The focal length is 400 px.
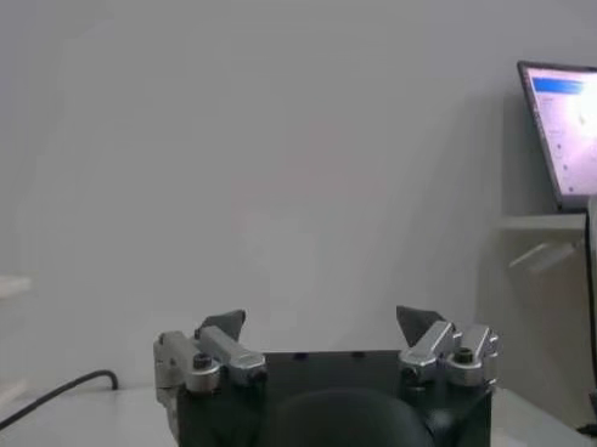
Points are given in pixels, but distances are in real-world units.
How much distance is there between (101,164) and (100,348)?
10.35 inches

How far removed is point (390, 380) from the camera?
147 mm

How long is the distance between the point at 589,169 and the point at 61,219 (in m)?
0.81

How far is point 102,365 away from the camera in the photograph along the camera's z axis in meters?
0.59

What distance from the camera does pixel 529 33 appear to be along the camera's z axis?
71.2 centimetres

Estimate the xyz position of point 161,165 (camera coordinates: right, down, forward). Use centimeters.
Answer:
(-19.9, -8.4, 59.5)

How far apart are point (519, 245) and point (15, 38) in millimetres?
827

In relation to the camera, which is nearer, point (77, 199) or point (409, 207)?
point (77, 199)

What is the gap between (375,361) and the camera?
0.16 m

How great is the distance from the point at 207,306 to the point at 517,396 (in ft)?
1.46

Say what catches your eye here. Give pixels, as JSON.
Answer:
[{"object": "dark cable", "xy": [41, 400]}]

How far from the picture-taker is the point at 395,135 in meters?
0.66

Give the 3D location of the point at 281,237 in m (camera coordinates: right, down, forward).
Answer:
(-0.026, 0.022, 0.629)

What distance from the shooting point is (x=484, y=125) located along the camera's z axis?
0.69 meters

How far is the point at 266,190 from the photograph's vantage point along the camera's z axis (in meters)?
0.62

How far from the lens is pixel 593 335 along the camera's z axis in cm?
45.0

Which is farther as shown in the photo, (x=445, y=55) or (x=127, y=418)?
(x=445, y=55)

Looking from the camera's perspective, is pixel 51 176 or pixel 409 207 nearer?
pixel 51 176
